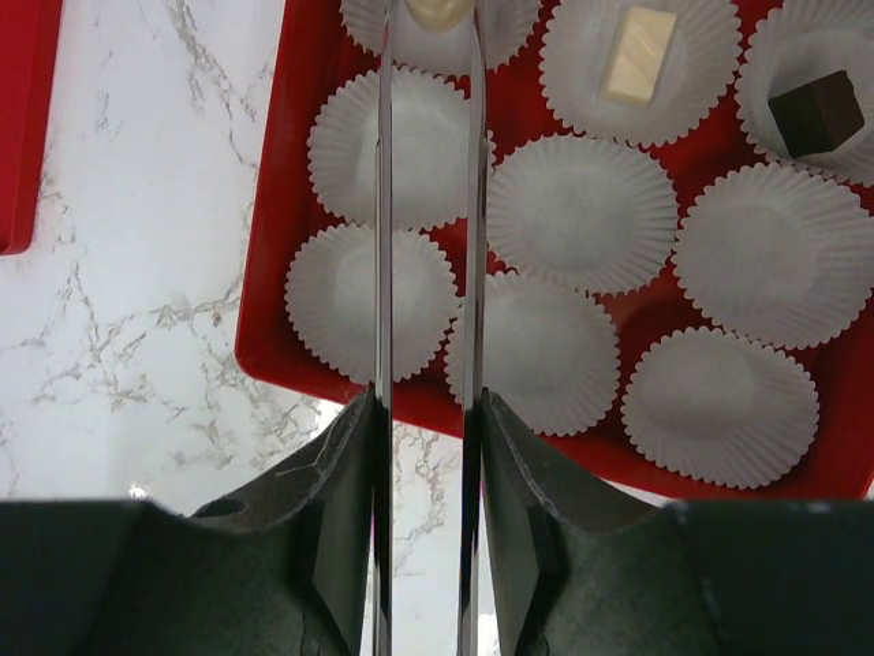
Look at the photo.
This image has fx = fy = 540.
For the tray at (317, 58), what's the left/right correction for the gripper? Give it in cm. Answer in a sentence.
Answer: Measured left/right from the fingertips, the tray at (317, 58) sits 4.4 cm to the left.
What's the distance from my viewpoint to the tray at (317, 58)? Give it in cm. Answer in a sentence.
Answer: The image puts the tray at (317, 58) at a depth of 21.4 cm.
